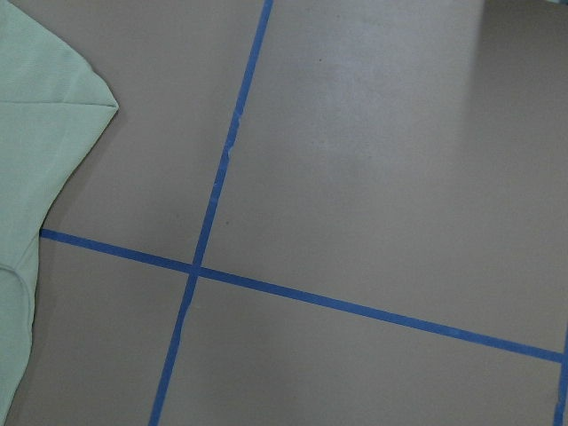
Say the depth of the point at column 168, row 331.
A. 122 millimeters B. 228 millimeters C. 65 millimeters D. 427 millimeters
-> D.
Depth estimate for the point at column 483, row 118, please.
A. 946 millimeters B. 225 millimeters C. 461 millimeters
-> C.
Camera-to-point at column 414, row 46 range?
A. 473 millimeters B. 708 millimeters C. 1058 millimeters
-> A.
